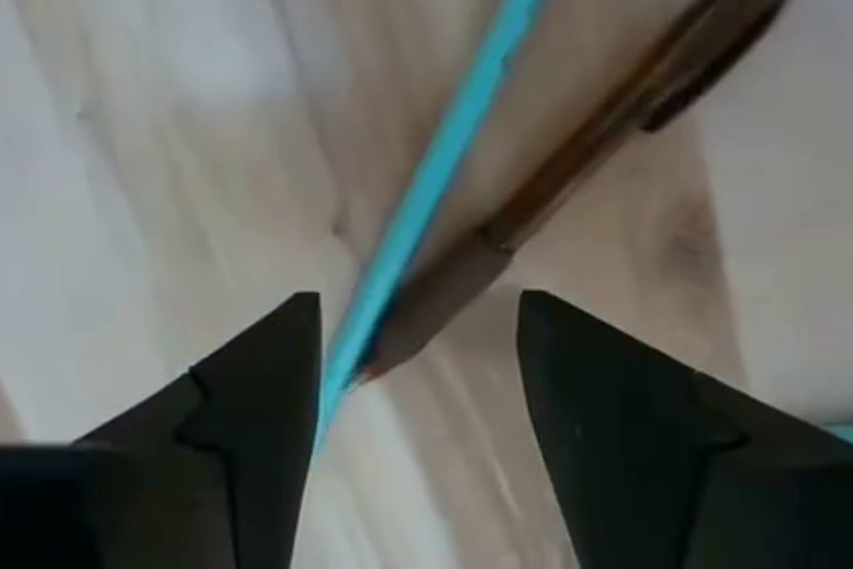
After turning the image 90 degrees counterclockwise, is the thin teal pen seen at (472, 80) above or below the brown pen seen at (634, 94)?
A. above
B. below
-> B. below
Which edge of the photo, right or left, is the brown pen seen at (634, 94) nearer to?
A. right
B. left
-> A. right
